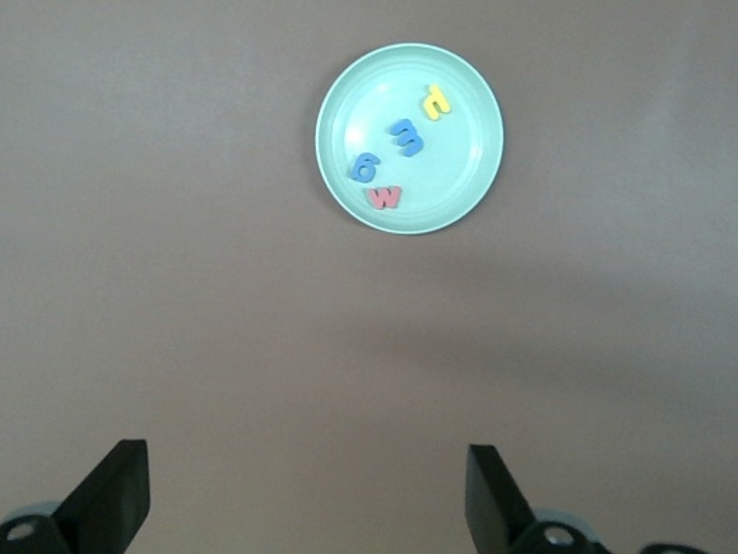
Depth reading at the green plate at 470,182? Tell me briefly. 59.8 centimetres, roughly.
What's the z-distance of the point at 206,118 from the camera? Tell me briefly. Roughly 58.9 centimetres from the viewpoint.
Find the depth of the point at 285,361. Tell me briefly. Roughly 64.3 centimetres from the viewpoint.
